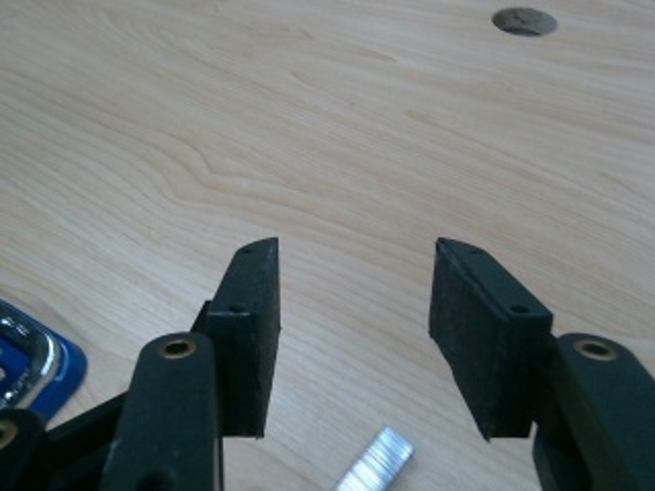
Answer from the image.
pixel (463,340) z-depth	3.4 inches
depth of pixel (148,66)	13.0 inches
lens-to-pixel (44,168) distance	10.3 inches
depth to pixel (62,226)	9.1 inches
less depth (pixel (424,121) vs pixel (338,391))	Pixel (338,391)
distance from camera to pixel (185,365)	2.6 inches
